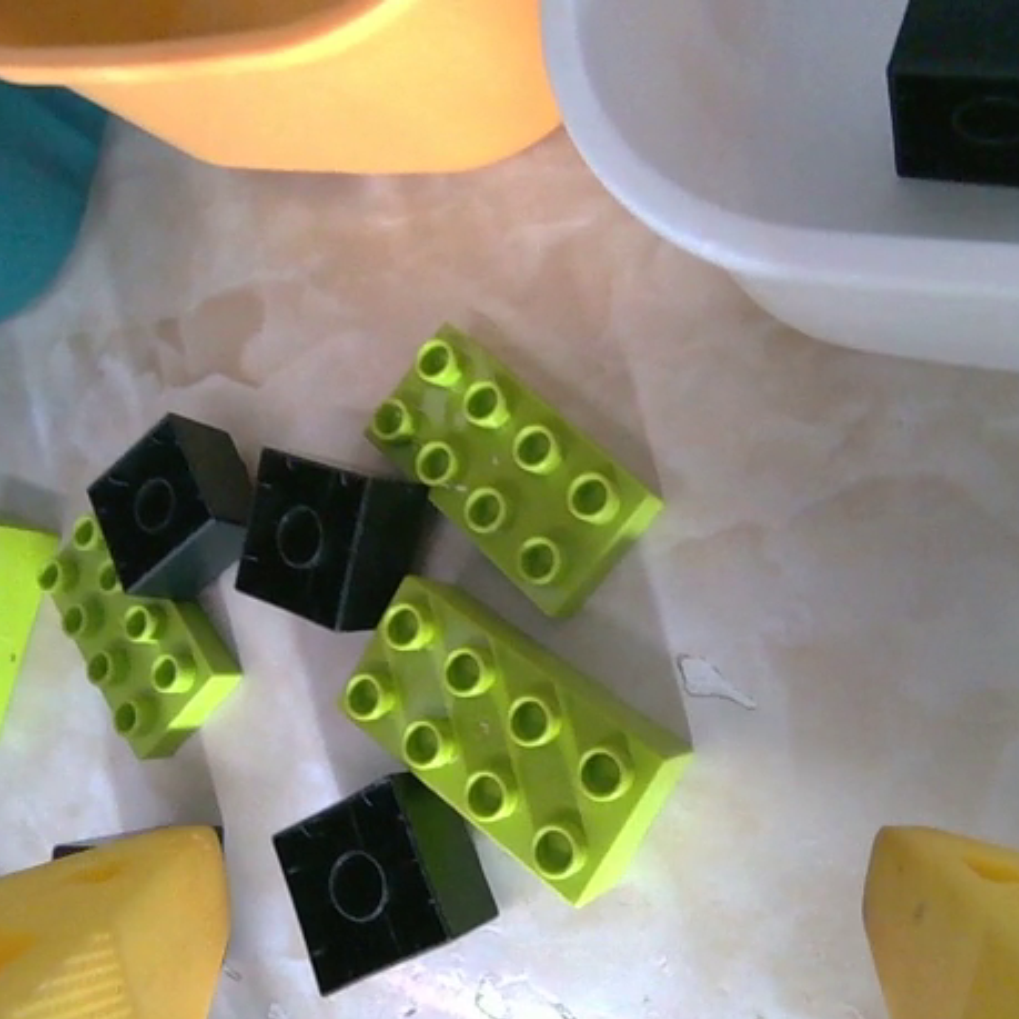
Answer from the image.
How wide is the green lego at (538, 498) where the fingers would close on it? In cm, please. A rough figure will do. Say it as you would aloud.

Three centimetres

